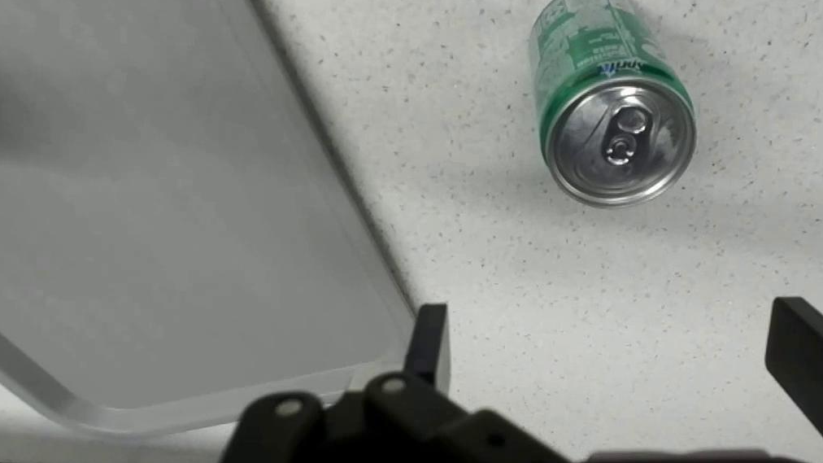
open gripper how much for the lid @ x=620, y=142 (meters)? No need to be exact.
Best guess: 0.05 meters.
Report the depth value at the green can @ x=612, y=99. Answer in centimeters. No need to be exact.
Around 20 centimeters.
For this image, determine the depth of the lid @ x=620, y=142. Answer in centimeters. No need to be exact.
21 centimeters from the camera.
